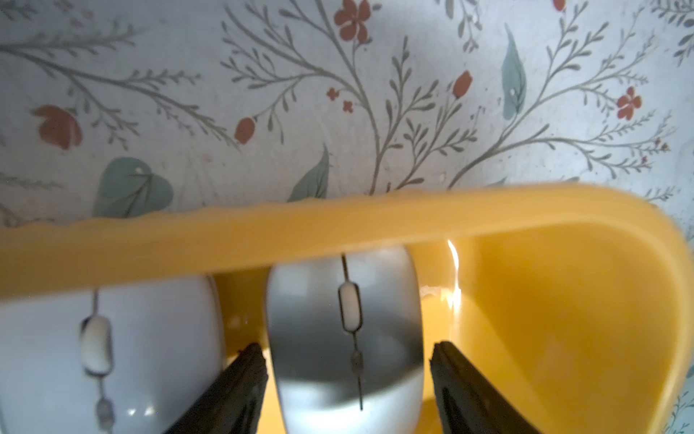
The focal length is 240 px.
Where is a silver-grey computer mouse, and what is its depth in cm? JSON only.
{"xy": [337, 338], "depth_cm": 7.7}
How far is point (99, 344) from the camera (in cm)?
6.4
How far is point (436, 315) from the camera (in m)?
0.11
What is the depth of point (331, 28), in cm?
8.0
